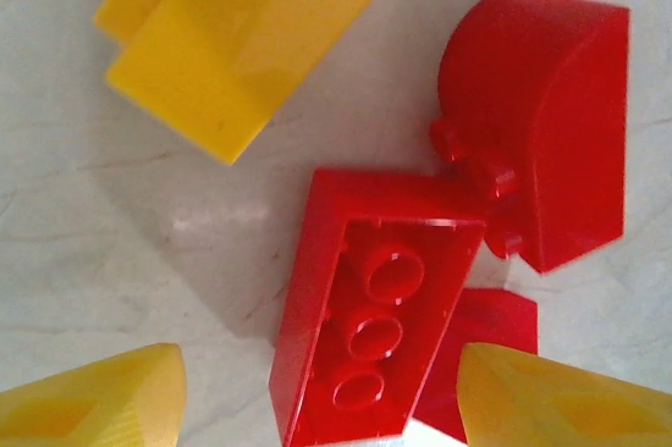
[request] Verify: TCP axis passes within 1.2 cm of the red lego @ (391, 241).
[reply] No
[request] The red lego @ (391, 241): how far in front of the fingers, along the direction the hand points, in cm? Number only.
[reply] 1
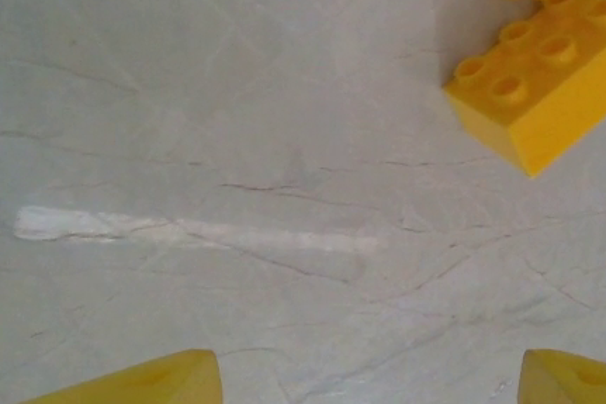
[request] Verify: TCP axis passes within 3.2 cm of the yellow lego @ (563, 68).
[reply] No
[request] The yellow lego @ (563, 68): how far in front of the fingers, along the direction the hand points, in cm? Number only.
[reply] 7
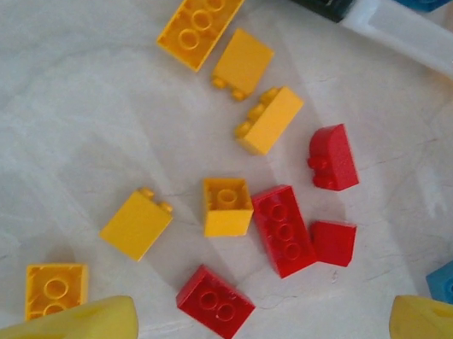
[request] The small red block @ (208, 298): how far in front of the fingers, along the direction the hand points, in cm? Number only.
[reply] 11
